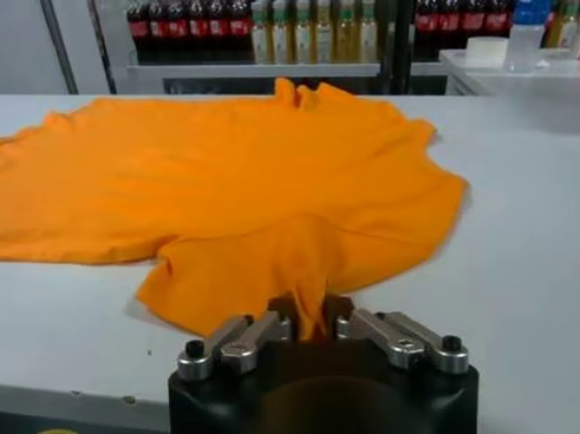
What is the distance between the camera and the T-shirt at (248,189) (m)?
0.372
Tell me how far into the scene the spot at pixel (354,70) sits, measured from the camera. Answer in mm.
1290
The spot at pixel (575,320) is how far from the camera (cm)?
21.8
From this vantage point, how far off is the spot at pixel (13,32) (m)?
1.981
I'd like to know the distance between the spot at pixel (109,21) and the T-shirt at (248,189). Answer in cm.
124.7
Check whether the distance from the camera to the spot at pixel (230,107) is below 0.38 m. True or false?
False.
